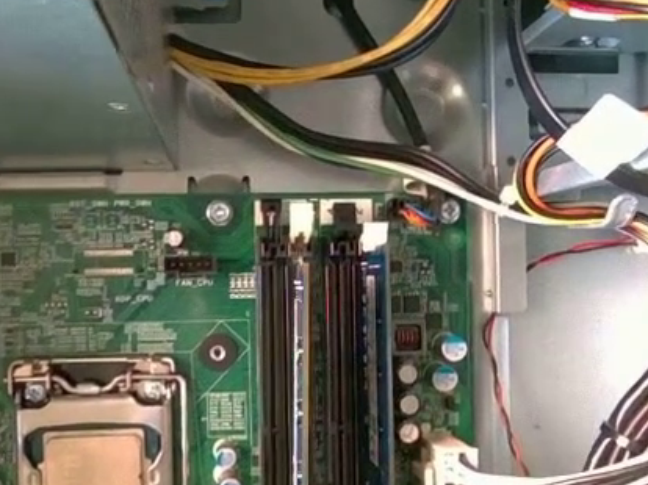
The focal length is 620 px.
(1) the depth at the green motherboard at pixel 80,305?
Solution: 18.5 centimetres
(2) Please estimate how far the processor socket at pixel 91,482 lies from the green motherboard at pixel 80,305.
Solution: 5.4 centimetres
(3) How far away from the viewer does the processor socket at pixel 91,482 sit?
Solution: 17.6 centimetres
